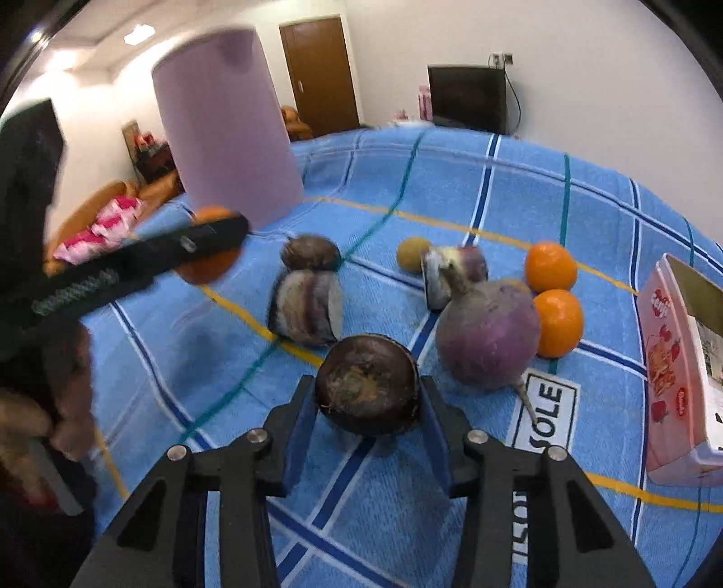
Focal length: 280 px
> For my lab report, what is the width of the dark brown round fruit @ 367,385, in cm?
4.2 cm
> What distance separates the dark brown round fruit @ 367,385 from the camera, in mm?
105 mm
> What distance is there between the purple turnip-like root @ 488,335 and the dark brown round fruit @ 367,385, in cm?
5.1 cm
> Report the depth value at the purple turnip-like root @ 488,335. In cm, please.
9.9 cm
